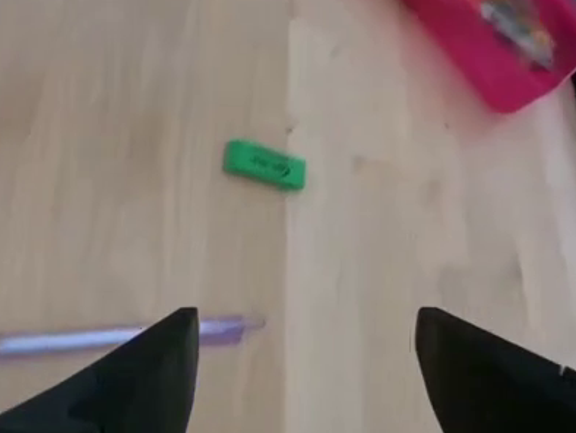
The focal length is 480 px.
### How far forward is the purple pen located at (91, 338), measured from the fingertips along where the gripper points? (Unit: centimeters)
about 8.4 cm

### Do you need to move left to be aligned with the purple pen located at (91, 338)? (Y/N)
Y

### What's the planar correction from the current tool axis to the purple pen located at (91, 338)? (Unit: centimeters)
8.5 cm to the left, 5.6 cm down

